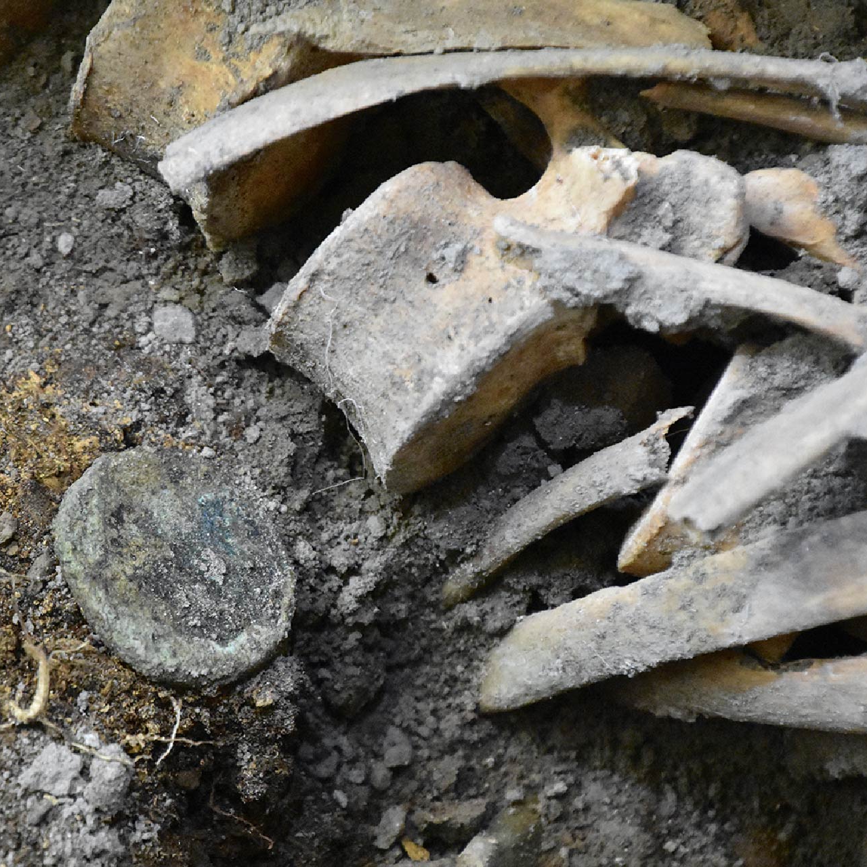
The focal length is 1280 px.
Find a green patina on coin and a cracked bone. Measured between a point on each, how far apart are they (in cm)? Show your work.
Green patina on coin: pixel (174, 565), depth: about 17.6 cm
Cracked bone: pixel (460, 301), depth: about 16.9 cm
Difference across the image: about 5.3 cm
Depth difference = 17.6 - 16.9 = 0.7 cm
Distance = sqrt(difference across the image^2 + depth difference^2) = sqrt(5.3^2 + 0.7^2) = 5.3 cm
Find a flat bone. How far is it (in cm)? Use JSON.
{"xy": [677, 286], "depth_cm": 15.8}
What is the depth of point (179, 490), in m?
0.181
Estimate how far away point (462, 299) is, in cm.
16.9
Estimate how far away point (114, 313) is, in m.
0.198
